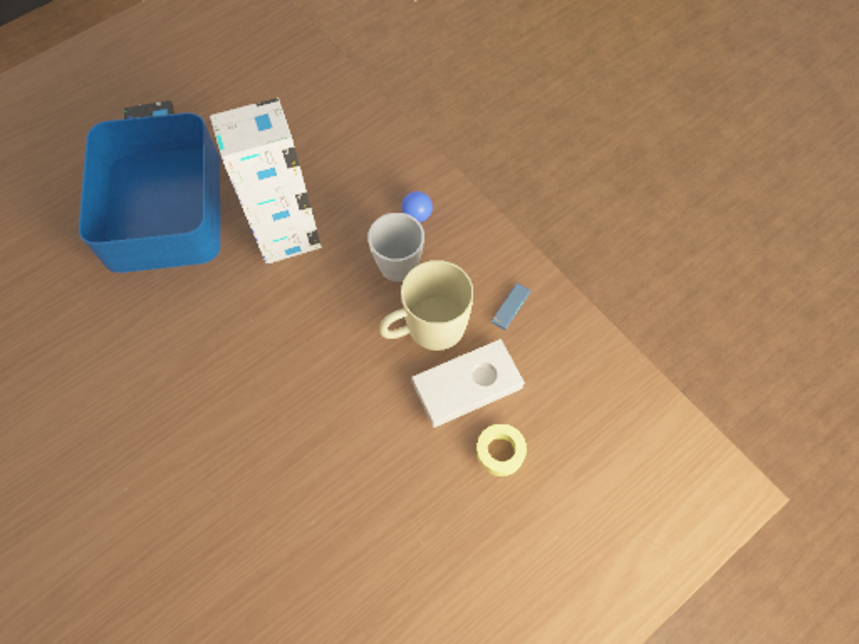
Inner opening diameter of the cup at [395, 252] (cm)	6.2
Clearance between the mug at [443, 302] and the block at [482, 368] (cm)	2.1
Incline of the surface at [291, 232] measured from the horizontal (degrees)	90
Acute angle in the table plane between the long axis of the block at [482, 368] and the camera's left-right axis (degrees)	25
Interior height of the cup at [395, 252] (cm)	6.7
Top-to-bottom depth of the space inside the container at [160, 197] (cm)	6.9
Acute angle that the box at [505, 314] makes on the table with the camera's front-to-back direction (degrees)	33
